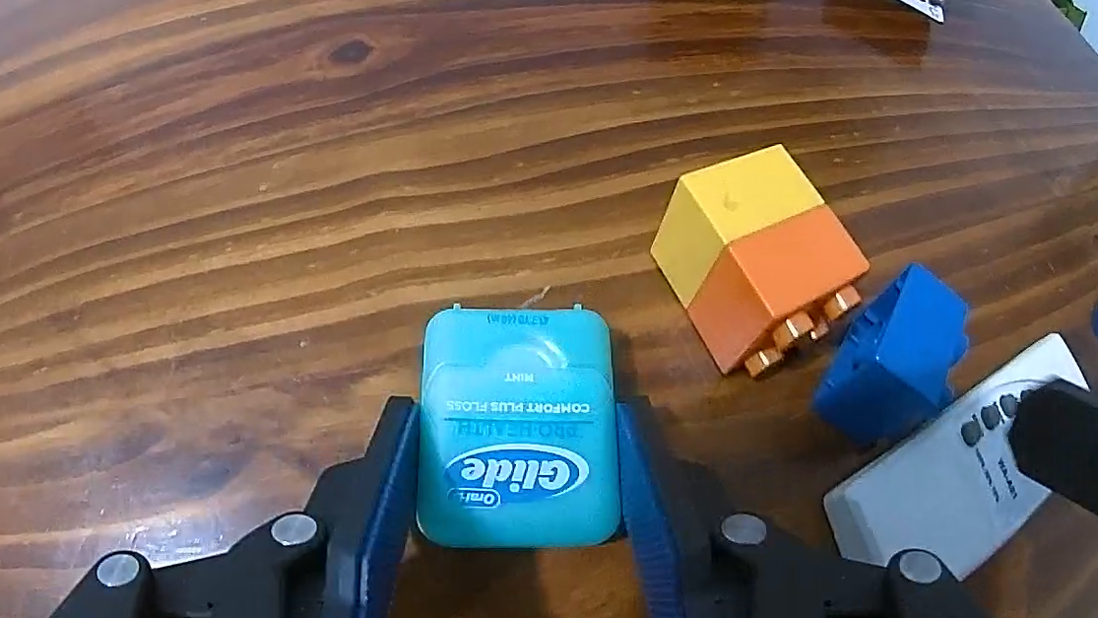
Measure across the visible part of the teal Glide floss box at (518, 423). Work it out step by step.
Real size: about 4.8 cm
Endpoints: (518, 309), (518, 548)
Size in the image = 548 - 309 = 239 px
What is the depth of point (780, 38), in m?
0.210
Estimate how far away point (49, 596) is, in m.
0.098
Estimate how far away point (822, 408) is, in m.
0.129
